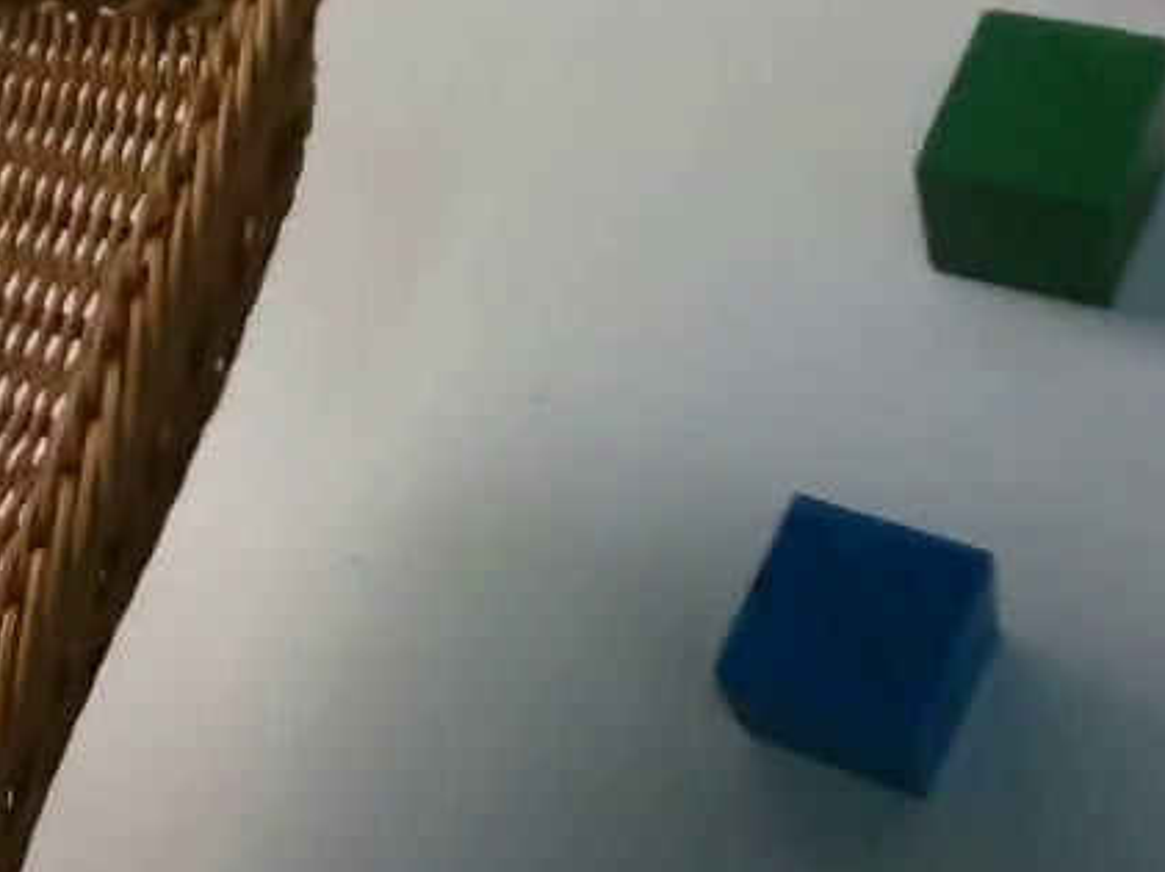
1. What's the spatial distance between the blue cube near <859, 640> and the green cube near <1050, 150> in inches? Number only.
5.4
2. The blue cube near <859, 640>: how wide in inches? Number only.
2.5
3. In this picture, how far from the camera is the blue cube near <859, 640> in inches? Number only.
15.6
